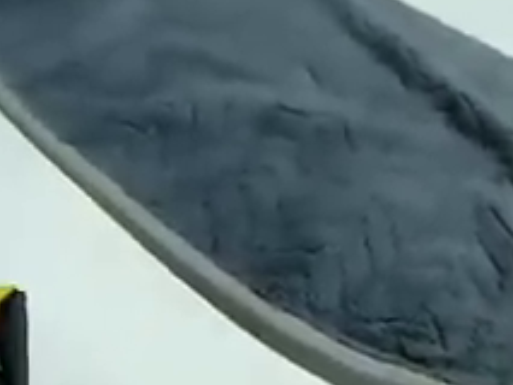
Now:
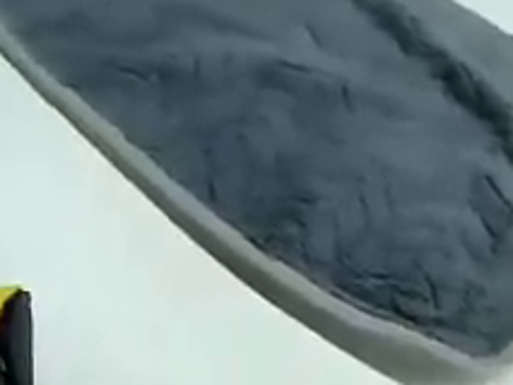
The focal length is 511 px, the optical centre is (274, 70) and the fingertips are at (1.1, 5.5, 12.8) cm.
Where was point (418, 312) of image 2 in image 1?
[426, 354]
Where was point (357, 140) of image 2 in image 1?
[361, 181]
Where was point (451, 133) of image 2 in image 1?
[454, 164]
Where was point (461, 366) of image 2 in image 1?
out of view
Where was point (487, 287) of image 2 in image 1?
[496, 323]
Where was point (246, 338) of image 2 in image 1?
out of view
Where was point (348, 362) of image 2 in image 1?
out of view
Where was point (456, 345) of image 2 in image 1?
out of view
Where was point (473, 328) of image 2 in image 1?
[482, 365]
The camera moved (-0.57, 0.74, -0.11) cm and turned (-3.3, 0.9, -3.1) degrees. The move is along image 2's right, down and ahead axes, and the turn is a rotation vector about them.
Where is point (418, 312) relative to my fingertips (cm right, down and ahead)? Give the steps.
In image 1: (426, 354)
Lens distortion: too large to triangulate
Estimated depth ~ 16.5 cm
Right of the camera ~ 5.2 cm
Down from the camera ~ 8.8 cm
Offset = (right, down, depth) - fingertips = (5.2, 8.8, 16.5) - (1.1, 5.5, 12.8) = (4.1, 3.3, 3.7) cm
Between the fingers? no
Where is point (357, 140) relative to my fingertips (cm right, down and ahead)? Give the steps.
In image 1: (361, 181)
Lens distortion: too large to triangulate
Estimated depth ~ 23.5 cm
Right of the camera = (x - centre x) * depth / focal length = (357 - 274) * 23.5 / 511 = 3.8 cm
Down from the camera = (y - centre y) * depth / focal length = (140 - 70) * 23.5 / 511 = 3.2 cm
Offset = (right, down, depth) - fingertips = (3.8, 3.2, 23.5) - (1.1, 5.5, 12.8) = (2.7, -2.3, 10.7) cm
Between the fingers? no
